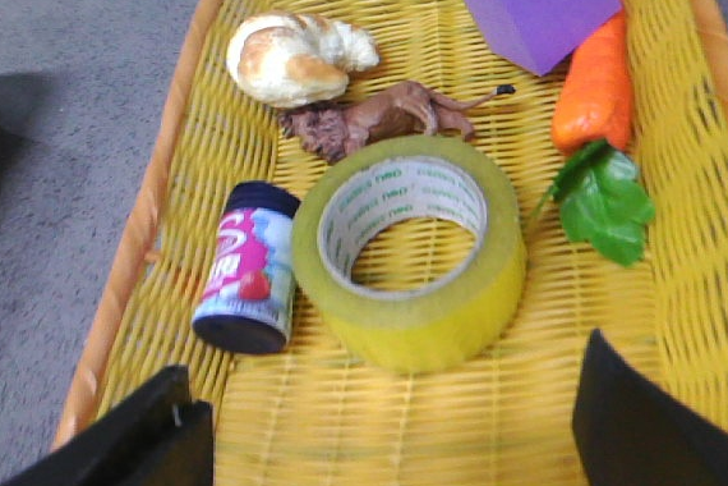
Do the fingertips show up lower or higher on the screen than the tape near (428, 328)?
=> Lower.
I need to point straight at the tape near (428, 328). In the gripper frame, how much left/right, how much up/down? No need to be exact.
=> 0.02 meters right; 0.06 meters down.
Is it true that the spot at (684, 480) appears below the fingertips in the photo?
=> Yes.
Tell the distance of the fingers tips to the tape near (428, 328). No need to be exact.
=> 0.15 meters.
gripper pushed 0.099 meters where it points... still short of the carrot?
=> Yes.
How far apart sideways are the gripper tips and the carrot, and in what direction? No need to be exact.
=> 0.11 meters right.
